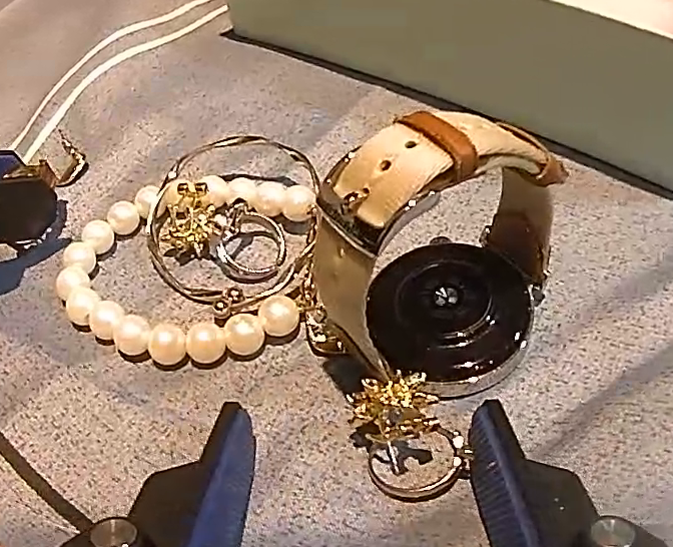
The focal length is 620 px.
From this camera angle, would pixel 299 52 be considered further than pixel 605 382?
Yes

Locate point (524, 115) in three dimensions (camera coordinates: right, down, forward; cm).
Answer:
(5.8, -4.9, 18.1)

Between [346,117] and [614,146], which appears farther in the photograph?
[346,117]

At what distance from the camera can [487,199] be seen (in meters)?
0.167

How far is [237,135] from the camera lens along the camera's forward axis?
0.646 ft

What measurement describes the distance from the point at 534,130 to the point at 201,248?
0.107 metres

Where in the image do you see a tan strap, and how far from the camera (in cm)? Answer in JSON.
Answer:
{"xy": [389, 167], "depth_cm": 10.2}

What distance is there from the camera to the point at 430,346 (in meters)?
0.130

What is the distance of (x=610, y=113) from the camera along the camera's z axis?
0.159 metres

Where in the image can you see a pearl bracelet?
[169,302]

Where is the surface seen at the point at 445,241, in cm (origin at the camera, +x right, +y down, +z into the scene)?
(2.7, -0.8, 15.3)

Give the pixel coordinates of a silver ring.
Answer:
(406,424)

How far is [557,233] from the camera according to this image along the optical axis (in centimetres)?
15.5

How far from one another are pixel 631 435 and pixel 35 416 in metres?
0.131

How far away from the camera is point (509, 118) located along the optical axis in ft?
0.608

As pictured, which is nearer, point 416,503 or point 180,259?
point 416,503

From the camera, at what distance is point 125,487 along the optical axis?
0.118m

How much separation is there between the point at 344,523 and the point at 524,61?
13.4 centimetres

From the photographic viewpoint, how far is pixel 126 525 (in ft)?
0.250

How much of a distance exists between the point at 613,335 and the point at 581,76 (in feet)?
0.245
